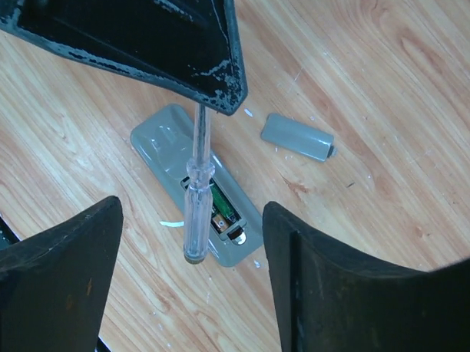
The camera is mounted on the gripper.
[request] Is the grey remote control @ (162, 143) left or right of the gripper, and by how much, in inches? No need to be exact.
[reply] 1 inch left
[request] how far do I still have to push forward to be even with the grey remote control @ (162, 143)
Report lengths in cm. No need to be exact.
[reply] 9 centimetres
